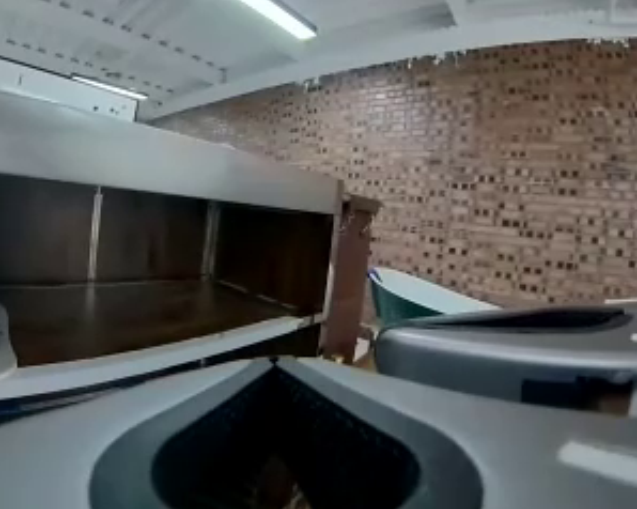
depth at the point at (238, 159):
44.4 centimetres
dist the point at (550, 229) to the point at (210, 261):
221.9 centimetres
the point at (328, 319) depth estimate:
74.2 centimetres
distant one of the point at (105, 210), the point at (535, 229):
the point at (535, 229)
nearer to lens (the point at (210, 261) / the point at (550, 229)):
the point at (210, 261)
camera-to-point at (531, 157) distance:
206.1 centimetres
